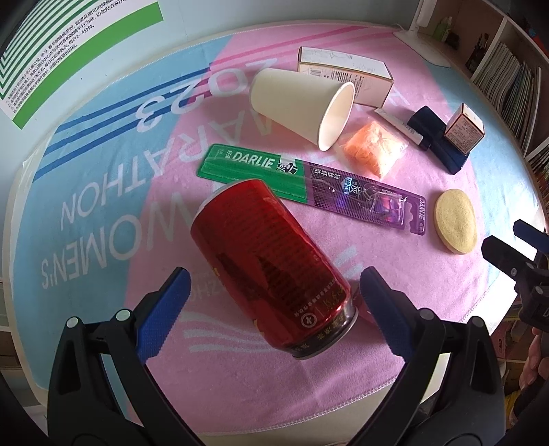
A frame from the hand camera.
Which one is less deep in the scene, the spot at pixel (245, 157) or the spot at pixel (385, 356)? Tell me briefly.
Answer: That would be the spot at pixel (385, 356).
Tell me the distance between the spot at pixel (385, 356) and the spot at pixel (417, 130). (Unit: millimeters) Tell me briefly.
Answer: It comes to 271 mm.
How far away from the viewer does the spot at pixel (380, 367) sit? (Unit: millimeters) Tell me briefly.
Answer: The camera is 146 mm from the spot at pixel (380, 367).
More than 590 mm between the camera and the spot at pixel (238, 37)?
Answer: No.
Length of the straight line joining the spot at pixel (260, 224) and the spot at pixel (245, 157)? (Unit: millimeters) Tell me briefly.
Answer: It comes to 113 mm.
